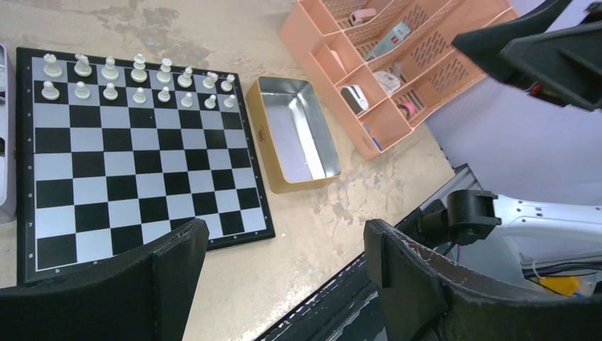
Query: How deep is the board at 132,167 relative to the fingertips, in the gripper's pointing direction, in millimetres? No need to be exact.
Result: 179 millimetres
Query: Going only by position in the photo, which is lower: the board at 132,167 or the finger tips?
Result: The finger tips
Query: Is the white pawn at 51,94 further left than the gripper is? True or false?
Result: True
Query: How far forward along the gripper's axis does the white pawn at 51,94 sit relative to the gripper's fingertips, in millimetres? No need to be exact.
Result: 229 millimetres
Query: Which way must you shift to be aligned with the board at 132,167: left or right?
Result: Left
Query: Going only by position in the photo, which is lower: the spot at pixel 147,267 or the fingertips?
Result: The spot at pixel 147,267
